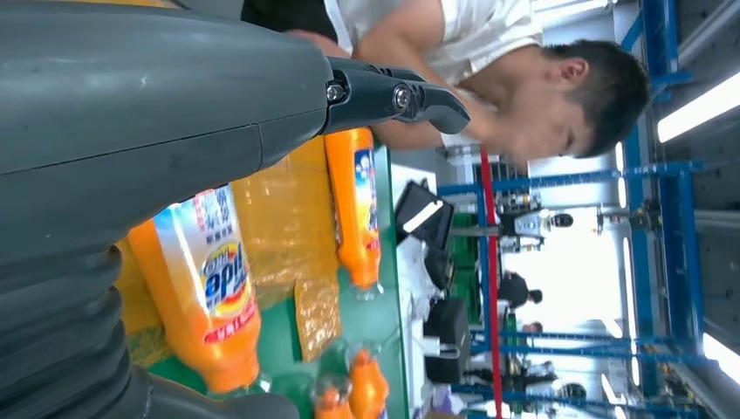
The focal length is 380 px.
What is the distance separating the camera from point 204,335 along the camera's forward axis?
0.991 feet
